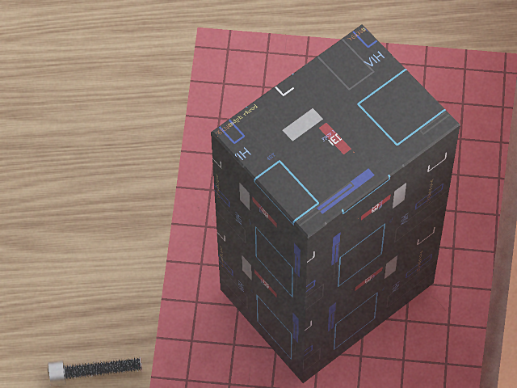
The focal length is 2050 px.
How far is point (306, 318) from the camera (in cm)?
96.4
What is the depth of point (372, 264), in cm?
97.2
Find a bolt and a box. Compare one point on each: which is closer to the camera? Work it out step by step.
Bolt: at (68, 371), depth ≈ 103.4 cm
Box: at (332, 200), depth ≈ 89.2 cm
Compare the depths: 89.2 < 103.4
Answer: box
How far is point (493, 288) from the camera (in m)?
1.029
